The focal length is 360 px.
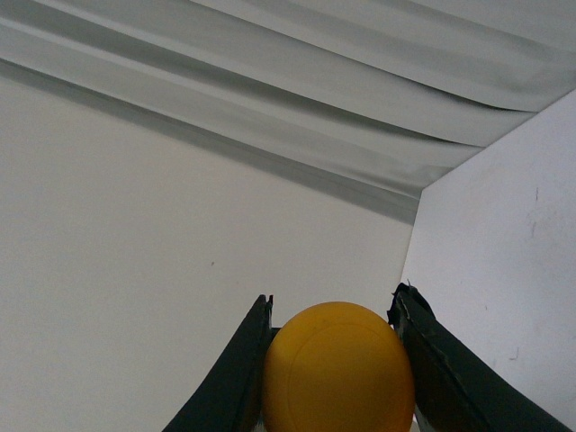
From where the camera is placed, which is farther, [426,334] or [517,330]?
[517,330]

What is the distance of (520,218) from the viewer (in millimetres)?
494

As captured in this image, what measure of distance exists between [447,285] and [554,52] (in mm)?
381

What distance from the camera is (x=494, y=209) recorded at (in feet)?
1.834

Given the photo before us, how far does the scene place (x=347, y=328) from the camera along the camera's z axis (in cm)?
8.5

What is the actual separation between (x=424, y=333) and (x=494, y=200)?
574 millimetres

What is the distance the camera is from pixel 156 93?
0.725m

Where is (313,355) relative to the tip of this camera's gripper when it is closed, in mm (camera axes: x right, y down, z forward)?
(-2, 8, -19)

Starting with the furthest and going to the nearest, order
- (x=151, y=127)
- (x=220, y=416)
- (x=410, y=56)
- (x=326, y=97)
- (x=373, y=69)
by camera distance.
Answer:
1. (x=151, y=127)
2. (x=326, y=97)
3. (x=373, y=69)
4. (x=410, y=56)
5. (x=220, y=416)

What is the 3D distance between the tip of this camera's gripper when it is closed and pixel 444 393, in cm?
3.9

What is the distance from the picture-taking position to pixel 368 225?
34.19 inches

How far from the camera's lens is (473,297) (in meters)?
0.545

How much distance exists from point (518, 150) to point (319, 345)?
58.9cm

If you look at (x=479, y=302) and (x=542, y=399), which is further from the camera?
(x=479, y=302)

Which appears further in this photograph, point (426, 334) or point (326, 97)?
point (326, 97)

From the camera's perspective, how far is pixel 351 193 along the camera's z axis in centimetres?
88.2

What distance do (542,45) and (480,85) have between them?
3.49 inches

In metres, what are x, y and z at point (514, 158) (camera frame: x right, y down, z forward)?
(0.346, -0.095, 0.545)

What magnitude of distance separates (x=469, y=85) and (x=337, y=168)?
0.407 meters

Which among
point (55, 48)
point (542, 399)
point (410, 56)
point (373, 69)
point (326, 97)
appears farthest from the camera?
point (55, 48)

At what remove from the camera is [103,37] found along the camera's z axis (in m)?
0.589

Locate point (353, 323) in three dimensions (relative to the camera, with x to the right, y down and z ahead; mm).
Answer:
(15, 25, 86)

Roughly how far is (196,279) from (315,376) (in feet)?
2.468

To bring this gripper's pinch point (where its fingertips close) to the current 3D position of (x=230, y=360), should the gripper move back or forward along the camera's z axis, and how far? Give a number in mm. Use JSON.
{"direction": "back", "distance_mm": 28}

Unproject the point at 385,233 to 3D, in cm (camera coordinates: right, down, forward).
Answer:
(23.5, 3.2, 86.9)

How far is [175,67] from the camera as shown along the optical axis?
622mm

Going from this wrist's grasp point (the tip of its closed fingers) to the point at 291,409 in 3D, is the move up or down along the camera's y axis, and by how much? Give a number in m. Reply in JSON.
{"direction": "down", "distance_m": 0.019}
